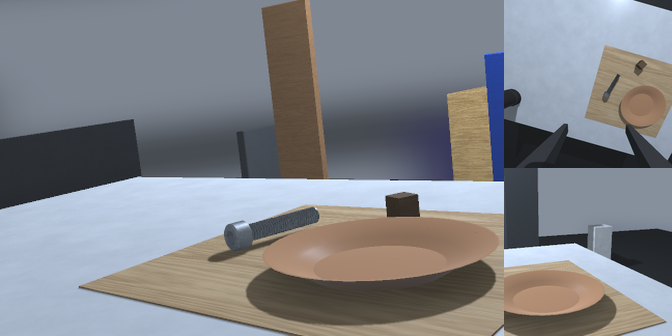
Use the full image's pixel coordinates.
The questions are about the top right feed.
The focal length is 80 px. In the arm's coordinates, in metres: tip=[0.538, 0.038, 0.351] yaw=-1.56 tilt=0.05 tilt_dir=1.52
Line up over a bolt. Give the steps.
Bolt: pixel (610, 88)
Going straight down, the gripper lands at: (600, 81)
Offset right in the picture ≈ 0.047 m
Offset up in the picture ≈ -0.030 m
Picture right, in the arm's axes = (cos(yaw), sin(yaw)) = (cos(-1.56), sin(-1.56)) = (0.011, -1.000)
Picture up, in the arm's axes = (-sin(yaw), cos(yaw)) = (1.000, 0.011)
Move = offset right · picture right + offset up · picture up = 0.047 · (0.011, -1.000) + (-0.030) · (1.000, 0.011) = (-0.029, -0.047) m
New position = tip + move = (0.538, 0.038) + (-0.029, -0.047) = (0.509, -0.009) m
Length of the move = √((-0.029)² + (-0.047)²) = 0.055 m
Already lined up (within 0.02 m)? 0.055 ≥ 0.02, so no
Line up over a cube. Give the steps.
Cube: pixel (641, 64)
Going straight down, the gripper lands at: (600, 81)
Offset right in the picture ≈ 0.173 m
Offset up in the picture ≈ 0.080 m
Picture right, in the arm's axes = (cos(yaw), sin(yaw)) = (cos(-1.56), sin(-1.56)) = (0.011, -1.000)
Picture up, in the arm's axes = (-sin(yaw), cos(yaw)) = (1.000, 0.011)
Move = offset right · picture right + offset up · picture up = 0.173 · (0.011, -1.000) + 0.080 · (1.000, 0.011) = (0.082, -0.172) m
New position = tip + move = (0.538, 0.038) + (0.082, -0.172) = (0.620, -0.134) m
Length of the move = √(0.082² + (-0.172)²) = 0.191 m
Already lined up (within 0.02 m)? 0.191 ≥ 0.02, so no
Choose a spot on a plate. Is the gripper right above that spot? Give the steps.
Plate: pixel (643, 106)
Going straight down, the gripper lands at: (600, 81)
Offset right in the picture ≈ 0.215 m
Offset up in the picture ≈ -0.120 m
Picture right, in the arm's axes = (cos(yaw), sin(yaw)) = (cos(-1.56), sin(-1.56)) = (0.011, -1.000)
Picture up, in the arm's axes = (-sin(yaw), cos(yaw)) = (1.000, 0.011)
Move = offset right · picture right + offset up · picture up = 0.215 · (0.011, -1.000) + (-0.120) · (1.000, 0.011) = (-0.118, -0.216) m
New position = tip + move = (0.538, 0.038) + (-0.118, -0.216) = (0.420, -0.178) m
Length of the move = √((-0.118)² + (-0.216)²) = 0.246 m
Lined up (within 0.02 m)? 0.246 ≥ 0.02, so no
